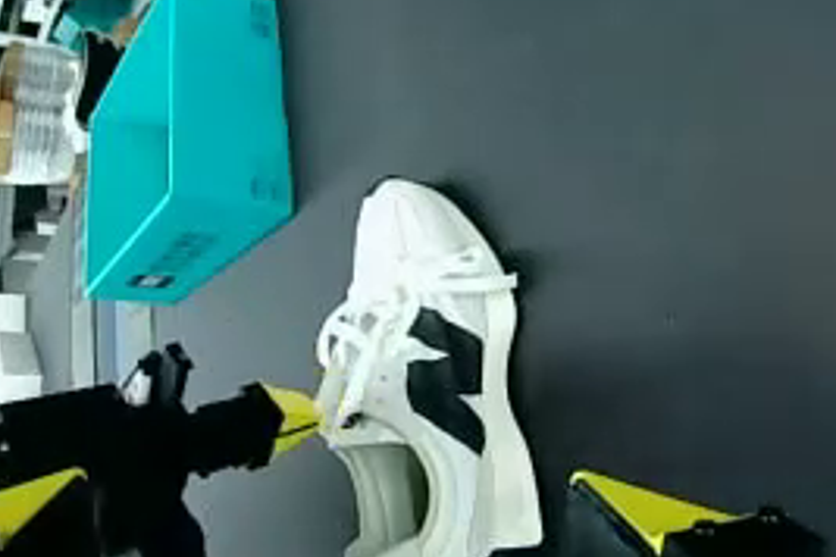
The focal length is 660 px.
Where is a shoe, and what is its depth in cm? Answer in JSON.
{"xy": [424, 430], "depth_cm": 38.0}
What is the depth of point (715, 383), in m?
0.306
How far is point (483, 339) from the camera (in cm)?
42.0
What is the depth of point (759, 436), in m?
0.279
